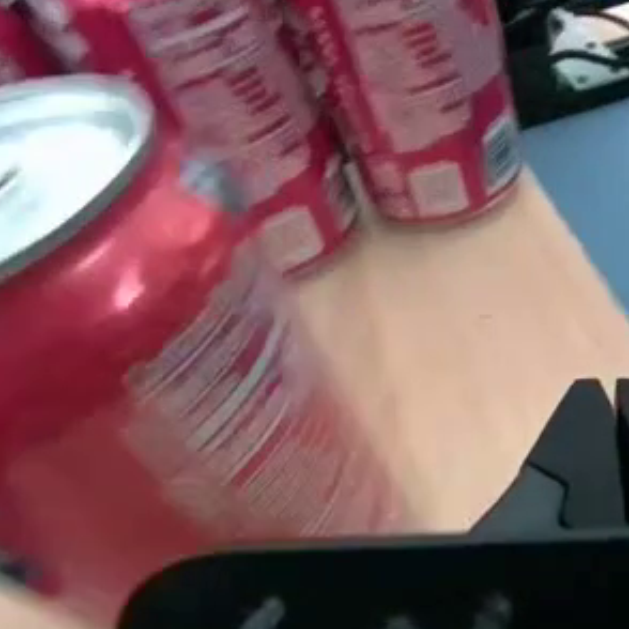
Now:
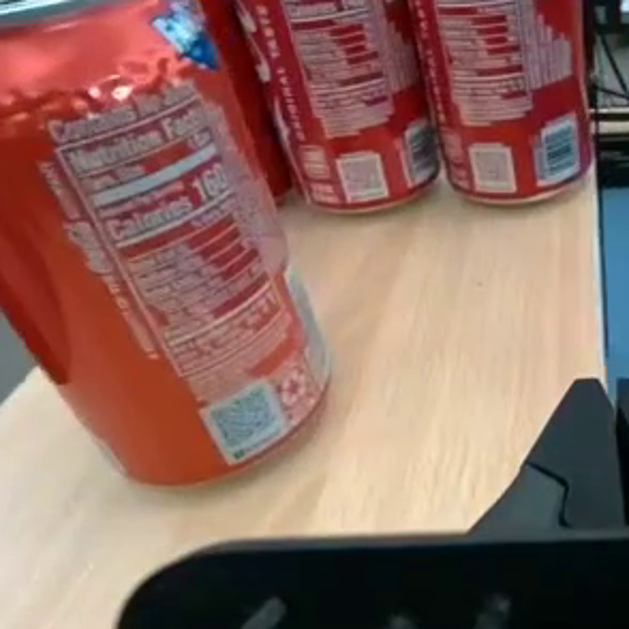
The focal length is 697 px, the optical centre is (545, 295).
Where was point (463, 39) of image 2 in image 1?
[387, 58]
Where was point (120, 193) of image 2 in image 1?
[217, 418]
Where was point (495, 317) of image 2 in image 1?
[521, 354]
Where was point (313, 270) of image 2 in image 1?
hidden
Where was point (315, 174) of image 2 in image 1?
hidden
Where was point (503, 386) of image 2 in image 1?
hidden
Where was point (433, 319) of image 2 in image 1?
[455, 378]
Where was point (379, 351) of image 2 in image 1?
[420, 434]
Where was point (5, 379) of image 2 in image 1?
out of view
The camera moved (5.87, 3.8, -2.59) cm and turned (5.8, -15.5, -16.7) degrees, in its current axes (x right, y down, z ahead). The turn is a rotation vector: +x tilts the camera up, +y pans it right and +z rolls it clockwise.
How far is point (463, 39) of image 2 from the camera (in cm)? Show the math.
In image 1: (387, 58)
Lens distortion: small
With the camera's turn undone = (387, 58) rotated by (-5.8, 15.5, 16.7) degrees = (639, 129)
Shift in x = 639 − 463 = 176 px
Pixels from centre = 639 − 545 = 94 px
Depth = (focal length × move right − pixels from centre × move ahead) ÷ shift = (697 × 5.87 − 94 × (-2.59)) ÷ 176 = (4091.39 − (-243.46)) ÷ 176 = 4334.85 ÷ 176 = 24.6 cm
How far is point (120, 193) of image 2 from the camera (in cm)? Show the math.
In image 1: (217, 418)
Lens distortion: small
With the camera's turn undone = (217, 418) rotated by (-5.8, 15.5, 16.7) degrees = (391, 410)
Shift in x = 391 − 120 = 271 px
Pixels from centre = 391 − 545 = -154 px
Depth = (focal length × move right − pixels from centre × move ahead) ÷ shift = (697 × 5.87 − (-154) × (-2.59)) ÷ 271 = (4091.39 − 398.86) ÷ 271 = 3692.53 ÷ 271 = 13.6 cm
